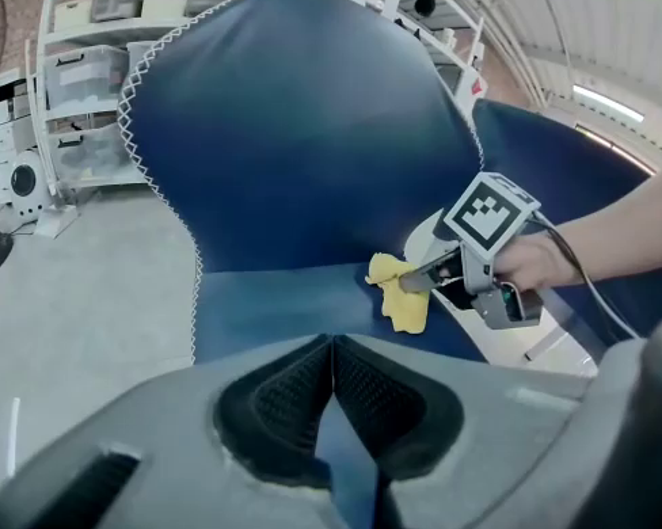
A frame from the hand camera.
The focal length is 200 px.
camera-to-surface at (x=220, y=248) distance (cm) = 24.4
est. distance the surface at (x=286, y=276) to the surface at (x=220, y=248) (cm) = 10.2
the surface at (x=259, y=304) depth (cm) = 25.6
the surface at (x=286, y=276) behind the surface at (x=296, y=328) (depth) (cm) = 5.6
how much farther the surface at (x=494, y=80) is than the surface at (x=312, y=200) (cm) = 173.7
